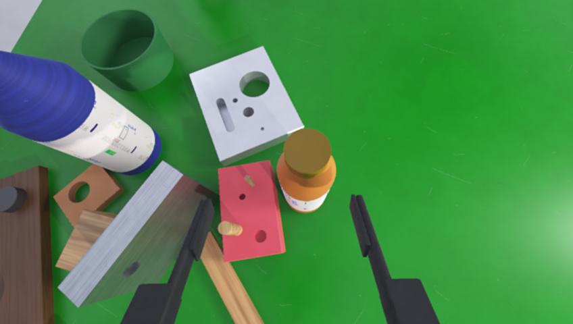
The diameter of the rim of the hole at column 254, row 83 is 4.0 cm.
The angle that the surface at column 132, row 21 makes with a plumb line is 3 deg.
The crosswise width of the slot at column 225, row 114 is 1.1 cm.
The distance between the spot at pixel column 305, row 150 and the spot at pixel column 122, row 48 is 36.9 cm.
